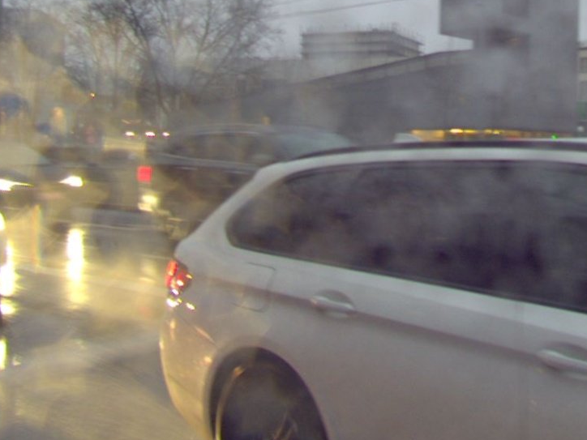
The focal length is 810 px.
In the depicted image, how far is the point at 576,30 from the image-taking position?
52264mm

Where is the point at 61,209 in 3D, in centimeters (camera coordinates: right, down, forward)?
(-426, -25, 1626)

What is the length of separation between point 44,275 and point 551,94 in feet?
136

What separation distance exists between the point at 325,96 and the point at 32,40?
115 feet

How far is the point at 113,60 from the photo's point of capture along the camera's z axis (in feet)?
266

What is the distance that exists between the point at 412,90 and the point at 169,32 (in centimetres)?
3660

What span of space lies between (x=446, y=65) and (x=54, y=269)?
124 ft

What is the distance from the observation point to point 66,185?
53.5 ft

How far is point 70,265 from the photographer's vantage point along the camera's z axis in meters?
16.2

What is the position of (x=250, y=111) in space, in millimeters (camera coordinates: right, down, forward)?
(-3204, -8495, 65673)

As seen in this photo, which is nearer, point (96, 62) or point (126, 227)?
point (126, 227)

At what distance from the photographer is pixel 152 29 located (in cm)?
7501

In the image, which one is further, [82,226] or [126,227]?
[82,226]

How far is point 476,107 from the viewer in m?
48.2

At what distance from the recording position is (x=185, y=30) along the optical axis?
80.0 metres

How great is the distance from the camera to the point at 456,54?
161ft

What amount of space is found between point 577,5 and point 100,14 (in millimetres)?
42068

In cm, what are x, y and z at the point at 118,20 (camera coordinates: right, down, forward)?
(-1517, -1733, 7397)

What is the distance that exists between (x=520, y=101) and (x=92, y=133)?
29387 millimetres

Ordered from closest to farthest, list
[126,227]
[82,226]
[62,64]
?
[126,227] → [82,226] → [62,64]

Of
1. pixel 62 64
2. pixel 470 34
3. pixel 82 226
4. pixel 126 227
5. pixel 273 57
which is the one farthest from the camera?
pixel 62 64

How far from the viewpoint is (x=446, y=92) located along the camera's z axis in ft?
164

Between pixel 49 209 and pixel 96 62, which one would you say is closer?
pixel 49 209
